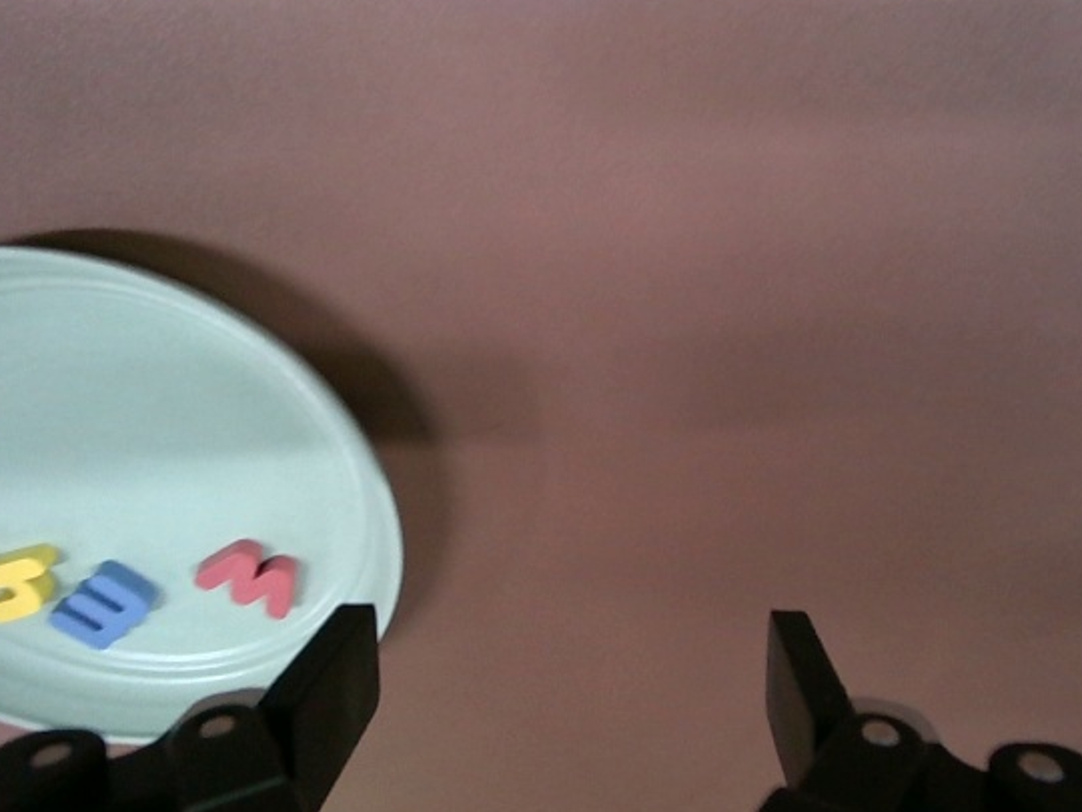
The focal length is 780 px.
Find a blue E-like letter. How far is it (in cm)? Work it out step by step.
Pixel: (107, 602)
Endpoints: (81, 582), (129, 630)
Apparent size = sqrt((129 - 81)**2 + (630 - 582)**2) = 68 px
Real size ~ 2.5 cm
Depth = focal length * real size / apparent size = 780 * 2.5 / 68 = 28.7 cm
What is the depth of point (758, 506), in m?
0.295
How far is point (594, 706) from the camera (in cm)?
33.9
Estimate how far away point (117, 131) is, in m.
0.221
